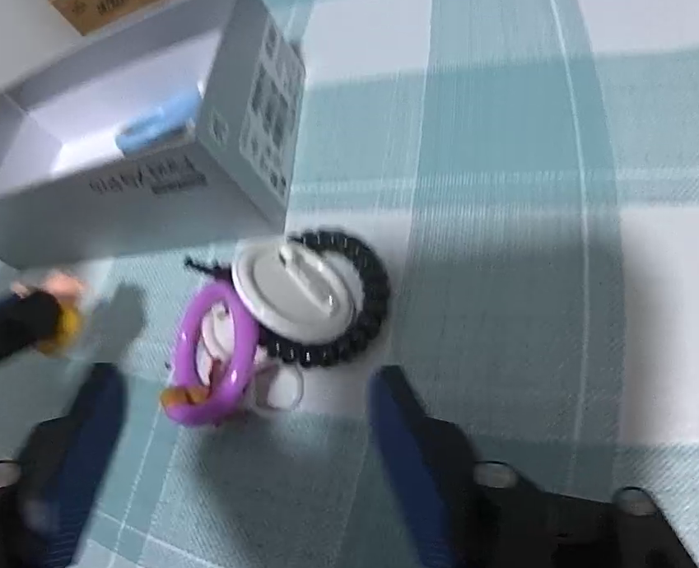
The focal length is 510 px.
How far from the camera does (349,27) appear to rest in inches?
9.24

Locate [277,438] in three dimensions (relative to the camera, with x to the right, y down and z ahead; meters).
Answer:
(-0.022, 0.050, 0.159)

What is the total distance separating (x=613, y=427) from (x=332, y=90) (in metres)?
0.18

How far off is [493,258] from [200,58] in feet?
0.55

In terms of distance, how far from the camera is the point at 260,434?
16.1cm

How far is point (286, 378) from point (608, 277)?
0.355 feet

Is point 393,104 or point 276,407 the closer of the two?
point 276,407

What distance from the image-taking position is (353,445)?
0.491 feet

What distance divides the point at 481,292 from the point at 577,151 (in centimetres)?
6.2

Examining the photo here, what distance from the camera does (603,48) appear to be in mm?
173

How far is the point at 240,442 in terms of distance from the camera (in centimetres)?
16.2

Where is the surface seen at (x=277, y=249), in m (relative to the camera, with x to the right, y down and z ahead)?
(-0.024, -0.012, 0.167)

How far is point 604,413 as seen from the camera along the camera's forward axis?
0.417 feet

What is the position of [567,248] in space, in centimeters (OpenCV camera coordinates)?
(7.0, -1.0, 15.1)

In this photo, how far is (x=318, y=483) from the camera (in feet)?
0.48

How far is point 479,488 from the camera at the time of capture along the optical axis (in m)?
0.08

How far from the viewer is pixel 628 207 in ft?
0.48

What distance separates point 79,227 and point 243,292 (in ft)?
0.33

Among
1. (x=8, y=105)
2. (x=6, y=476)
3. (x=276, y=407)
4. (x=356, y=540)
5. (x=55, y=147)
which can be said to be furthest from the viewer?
(x=55, y=147)

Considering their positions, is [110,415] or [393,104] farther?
[393,104]

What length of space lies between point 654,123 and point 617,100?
1.7 centimetres

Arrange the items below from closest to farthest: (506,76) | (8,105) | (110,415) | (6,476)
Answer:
1. (6,476)
2. (110,415)
3. (506,76)
4. (8,105)

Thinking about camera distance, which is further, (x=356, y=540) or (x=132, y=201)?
(x=132, y=201)
